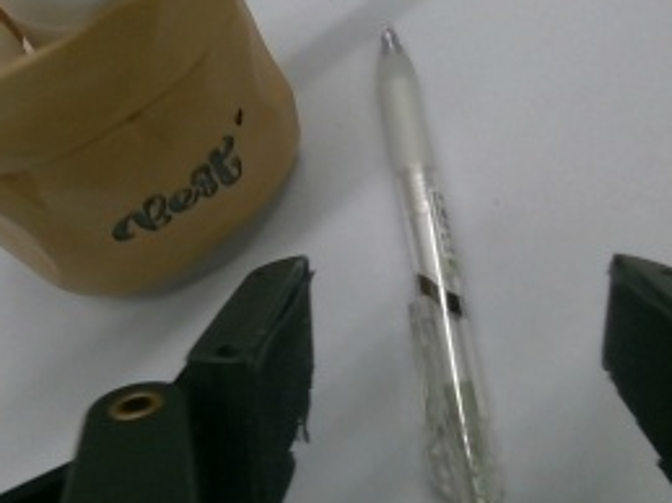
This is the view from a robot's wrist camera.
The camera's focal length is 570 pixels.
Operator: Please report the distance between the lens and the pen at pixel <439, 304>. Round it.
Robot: 15 cm.
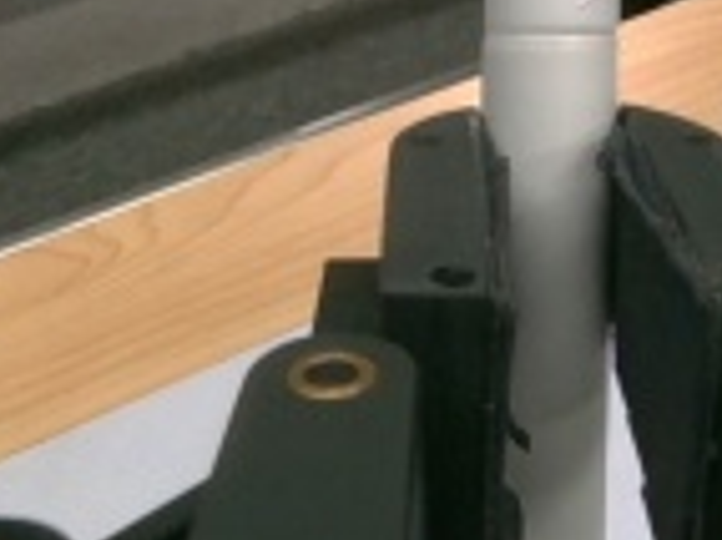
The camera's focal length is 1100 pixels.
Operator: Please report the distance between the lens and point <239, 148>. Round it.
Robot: 136 cm.
